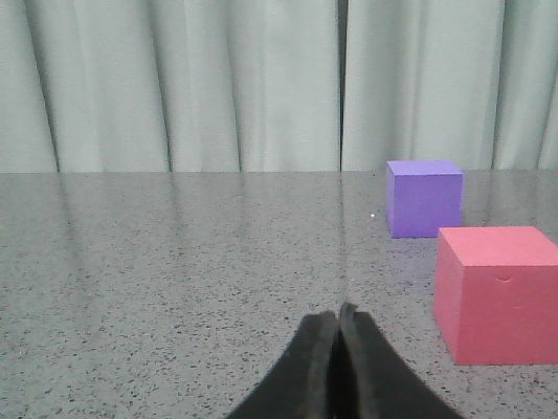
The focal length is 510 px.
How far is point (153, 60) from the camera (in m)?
0.667
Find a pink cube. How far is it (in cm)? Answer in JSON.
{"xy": [506, 282], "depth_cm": 26.7}
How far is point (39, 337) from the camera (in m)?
0.318
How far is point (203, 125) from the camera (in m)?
0.690
